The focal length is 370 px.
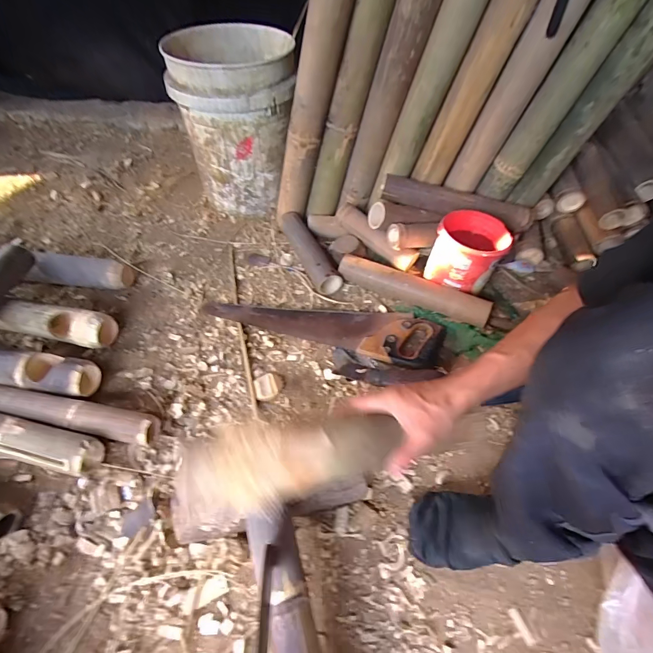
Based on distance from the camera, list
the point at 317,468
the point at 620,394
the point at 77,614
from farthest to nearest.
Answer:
the point at 77,614 > the point at 317,468 > the point at 620,394

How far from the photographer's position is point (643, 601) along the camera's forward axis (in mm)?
417

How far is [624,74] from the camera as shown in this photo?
2.194ft

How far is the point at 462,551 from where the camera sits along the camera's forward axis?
1.618 ft

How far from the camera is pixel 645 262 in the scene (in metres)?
0.293

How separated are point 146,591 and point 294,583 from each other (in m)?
0.217

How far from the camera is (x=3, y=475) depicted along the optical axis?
57.4cm

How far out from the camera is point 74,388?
0.631m

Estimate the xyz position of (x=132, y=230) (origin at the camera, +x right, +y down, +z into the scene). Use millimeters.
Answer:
(-518, -255, 987)

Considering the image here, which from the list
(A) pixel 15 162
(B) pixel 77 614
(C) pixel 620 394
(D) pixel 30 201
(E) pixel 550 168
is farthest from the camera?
(A) pixel 15 162

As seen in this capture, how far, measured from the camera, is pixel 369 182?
0.916 meters

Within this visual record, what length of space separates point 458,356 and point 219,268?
0.581m

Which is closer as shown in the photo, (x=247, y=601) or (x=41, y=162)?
(x=247, y=601)

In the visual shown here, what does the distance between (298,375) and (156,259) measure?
497mm

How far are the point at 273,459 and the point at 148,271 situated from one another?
0.681 metres

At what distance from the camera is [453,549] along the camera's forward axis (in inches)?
19.69

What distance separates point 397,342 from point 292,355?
21.0 cm

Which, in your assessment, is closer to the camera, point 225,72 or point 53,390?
point 53,390

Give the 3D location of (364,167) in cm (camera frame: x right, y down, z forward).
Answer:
(9.1, -37.9, 88.4)

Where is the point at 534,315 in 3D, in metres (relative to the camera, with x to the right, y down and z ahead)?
(0.239, -0.012, 0.426)

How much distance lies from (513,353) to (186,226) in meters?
0.881

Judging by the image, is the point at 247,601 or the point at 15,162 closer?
the point at 247,601

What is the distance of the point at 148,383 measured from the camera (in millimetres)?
689
